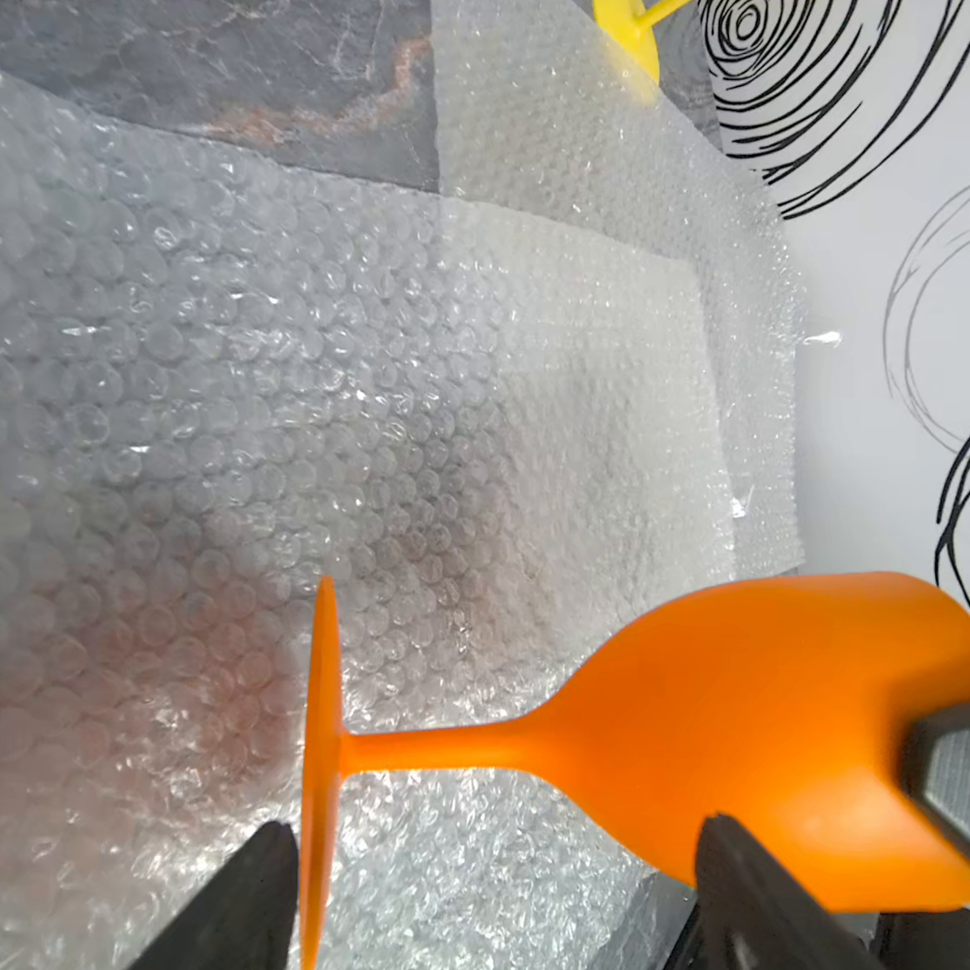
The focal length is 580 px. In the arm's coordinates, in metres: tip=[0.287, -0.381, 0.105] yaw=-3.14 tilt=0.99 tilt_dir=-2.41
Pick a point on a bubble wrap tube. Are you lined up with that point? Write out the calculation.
Bubble wrap tube: pixel (148, 376)
Spot straight below the gripper: (248, 741)
Error right in the picture ≈ -0.031 m
Error up in the picture ≈ 0.084 m
Picture right, in the arm's axes = (cos(yaw), sin(yaw)) = (cos(-3.14), sin(-3.14)) = (-1.000, -0.002)
Picture up, in the arm's axes = (-sin(yaw), cos(yaw)) = (0.002, -1.000)
Move = error right × picture right + error up × picture up = -0.031 × (-1.000, -0.002) + 0.084 × (0.002, -1.000) = (0.031, -0.084) m
Target = tip + move = (0.287, -0.381) + (0.031, -0.084) = (0.318, -0.465) m
Length of the move = √(0.031² + (-0.084)²) = 0.090 m
Lined up (within 0.02 m)? 0.090 ≥ 0.02, so no
